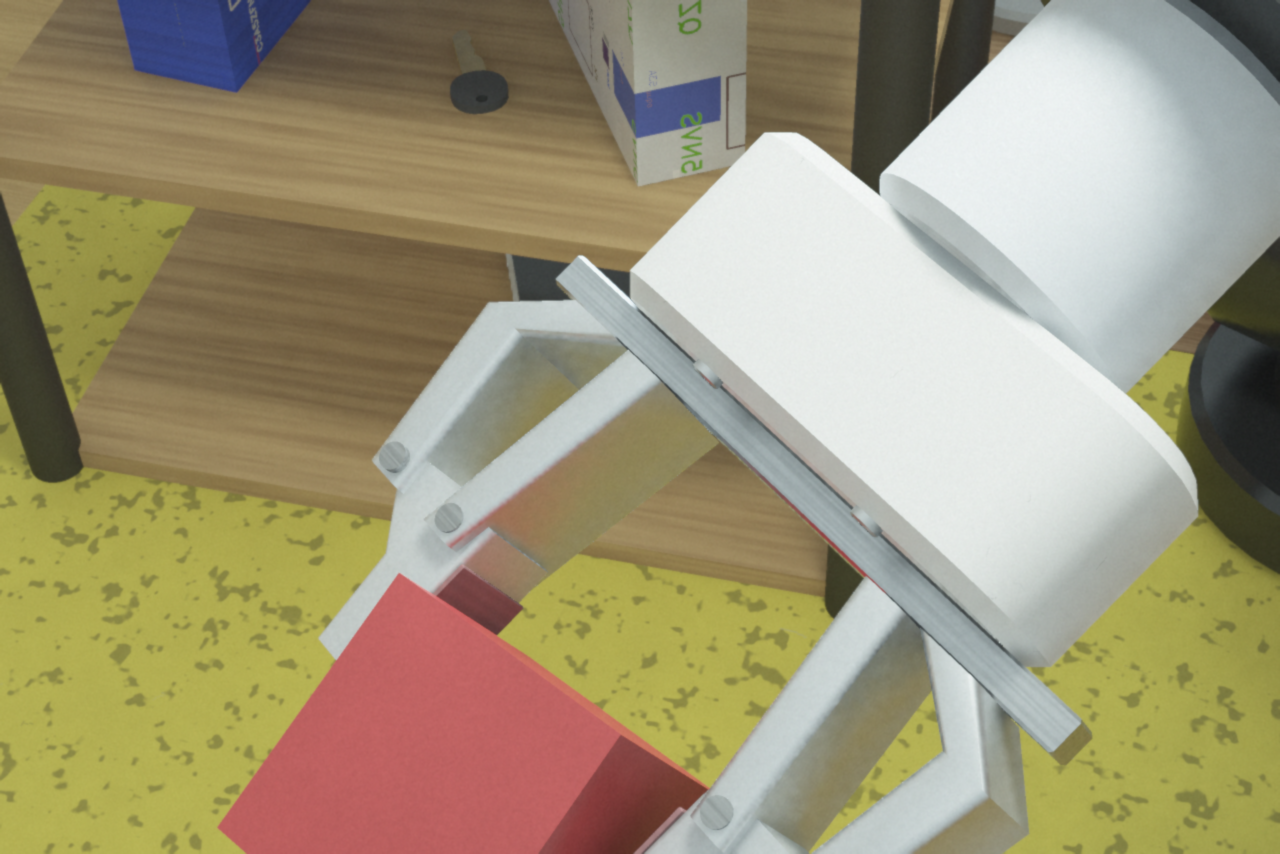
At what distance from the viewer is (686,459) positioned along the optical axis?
321 millimetres

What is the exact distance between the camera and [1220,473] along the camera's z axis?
736mm

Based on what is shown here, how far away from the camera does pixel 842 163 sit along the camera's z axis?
666 millimetres

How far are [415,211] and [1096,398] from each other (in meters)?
0.411

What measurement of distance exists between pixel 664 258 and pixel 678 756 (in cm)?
41.2

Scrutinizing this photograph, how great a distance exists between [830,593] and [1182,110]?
1.504ft

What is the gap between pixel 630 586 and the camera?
744 mm

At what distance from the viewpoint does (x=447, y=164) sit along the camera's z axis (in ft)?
2.200

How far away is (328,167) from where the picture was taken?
0.671m

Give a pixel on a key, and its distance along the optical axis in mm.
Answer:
(475, 81), 694 mm

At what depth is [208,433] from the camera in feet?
2.585

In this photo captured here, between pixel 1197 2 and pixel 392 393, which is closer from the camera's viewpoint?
pixel 1197 2

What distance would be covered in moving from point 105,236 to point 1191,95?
676mm

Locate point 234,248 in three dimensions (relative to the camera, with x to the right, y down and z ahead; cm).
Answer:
(-16.7, -7.3, 86.0)

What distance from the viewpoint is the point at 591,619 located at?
0.735 m

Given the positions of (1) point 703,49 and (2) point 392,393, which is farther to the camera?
(2) point 392,393

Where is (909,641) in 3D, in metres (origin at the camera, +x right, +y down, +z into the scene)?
(0.036, 0.029, 0.279)

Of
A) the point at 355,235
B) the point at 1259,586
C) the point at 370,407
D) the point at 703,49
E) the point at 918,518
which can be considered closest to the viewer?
the point at 918,518
